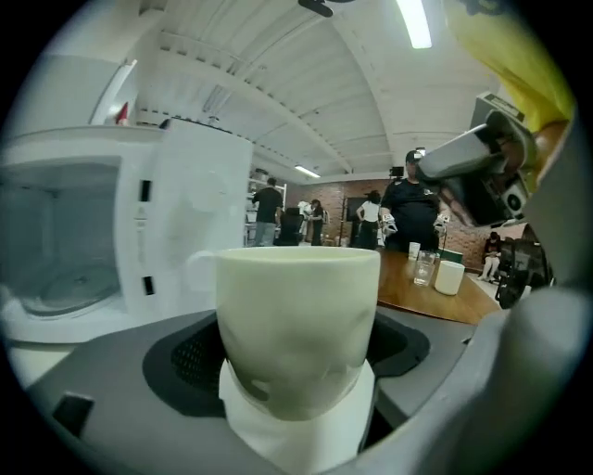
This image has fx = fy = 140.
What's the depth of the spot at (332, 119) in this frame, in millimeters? 2291 millimeters
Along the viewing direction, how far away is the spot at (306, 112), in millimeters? 2177 millimeters
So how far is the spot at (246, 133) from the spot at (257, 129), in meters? 0.313 meters
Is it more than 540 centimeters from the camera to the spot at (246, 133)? no
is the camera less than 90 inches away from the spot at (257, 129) no
